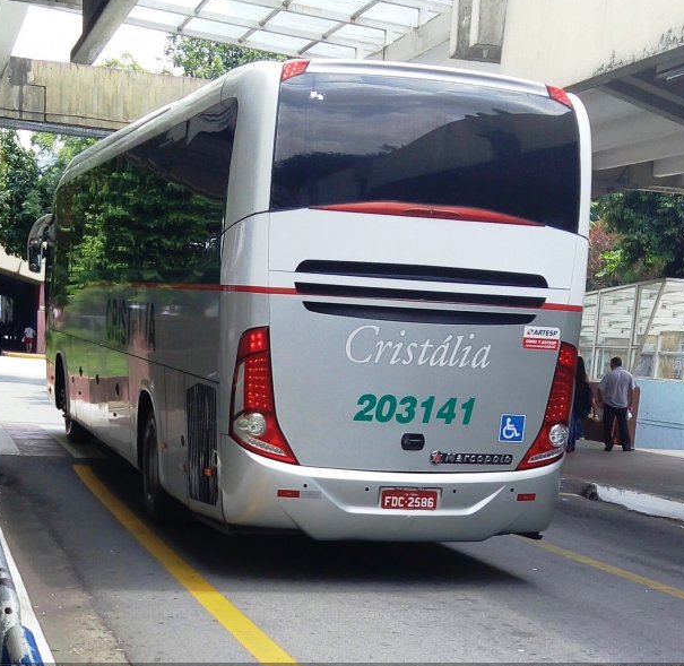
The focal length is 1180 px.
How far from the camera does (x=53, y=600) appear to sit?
7.45m

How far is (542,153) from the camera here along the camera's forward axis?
8.46 metres

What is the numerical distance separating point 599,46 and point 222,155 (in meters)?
6.89

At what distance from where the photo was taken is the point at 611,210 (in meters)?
33.1

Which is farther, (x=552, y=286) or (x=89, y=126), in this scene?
(x=89, y=126)

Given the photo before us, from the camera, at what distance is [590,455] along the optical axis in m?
20.8

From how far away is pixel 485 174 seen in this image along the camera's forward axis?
8.25 m

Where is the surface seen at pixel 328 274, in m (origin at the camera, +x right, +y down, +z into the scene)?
(-0.09, -0.39, 7.86)

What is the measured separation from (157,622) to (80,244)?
7.72 metres

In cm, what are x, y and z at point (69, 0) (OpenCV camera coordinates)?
(-347, -423, 1506)

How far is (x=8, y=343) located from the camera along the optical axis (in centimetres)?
6544

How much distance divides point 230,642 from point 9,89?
57.5 ft

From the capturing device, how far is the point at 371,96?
8.09m

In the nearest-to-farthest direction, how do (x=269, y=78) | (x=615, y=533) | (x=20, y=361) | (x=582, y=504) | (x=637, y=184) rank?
(x=269, y=78) < (x=615, y=533) < (x=582, y=504) < (x=637, y=184) < (x=20, y=361)

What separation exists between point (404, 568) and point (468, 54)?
944 cm

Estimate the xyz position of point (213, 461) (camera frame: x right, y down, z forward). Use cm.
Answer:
(-91, 91, 830)

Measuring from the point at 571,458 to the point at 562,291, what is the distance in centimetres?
1185

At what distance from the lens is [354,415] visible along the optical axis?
8005 millimetres

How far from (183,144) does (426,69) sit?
2236 millimetres

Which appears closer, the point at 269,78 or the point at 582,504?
the point at 269,78

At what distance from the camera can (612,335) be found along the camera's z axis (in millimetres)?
27307

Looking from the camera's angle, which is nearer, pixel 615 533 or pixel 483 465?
pixel 483 465

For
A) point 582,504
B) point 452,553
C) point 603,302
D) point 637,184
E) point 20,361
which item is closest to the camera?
point 452,553
